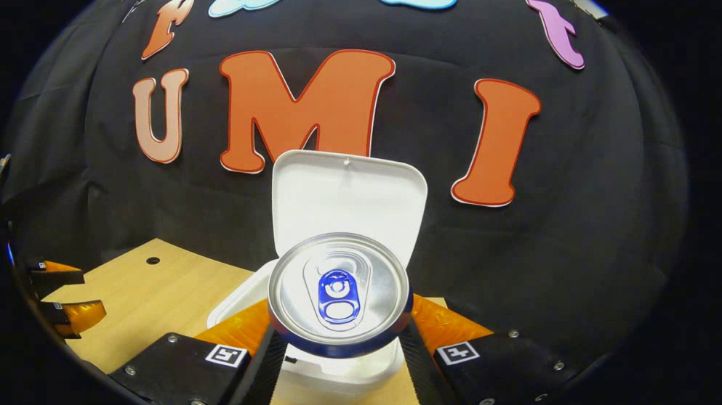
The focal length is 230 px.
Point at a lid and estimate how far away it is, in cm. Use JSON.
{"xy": [342, 193], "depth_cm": 26.7}
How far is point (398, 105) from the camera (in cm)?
36.9
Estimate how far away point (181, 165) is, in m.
0.499
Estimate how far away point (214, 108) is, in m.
0.415
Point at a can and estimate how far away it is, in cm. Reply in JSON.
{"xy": [339, 279], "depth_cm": 8.4}
